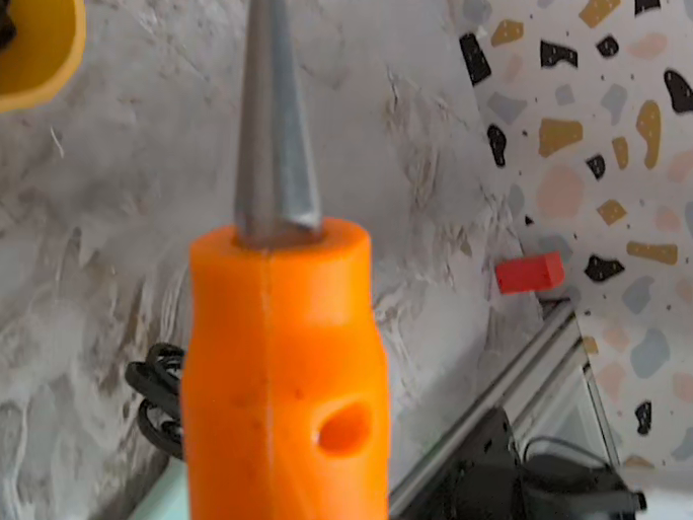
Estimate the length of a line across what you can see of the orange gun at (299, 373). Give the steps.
Real span ≈ 2.0 cm
Opposite edges: (183, 375), (387, 373)
Span in pixels = √((387 − 183)² + (375 − 373)²) = 204 px
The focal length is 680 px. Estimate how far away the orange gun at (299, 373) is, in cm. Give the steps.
Depth = focal length × real span / span in pixels = 680 × 2.0 / 204 = 6.7 cm
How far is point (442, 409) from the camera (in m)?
0.60
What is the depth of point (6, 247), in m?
0.36
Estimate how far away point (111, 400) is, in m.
0.38
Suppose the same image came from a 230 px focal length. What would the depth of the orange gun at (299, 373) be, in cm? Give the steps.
Depth = focal length × real span / span in pixels = 230 × 2.0 / 204 = 2.3 cm
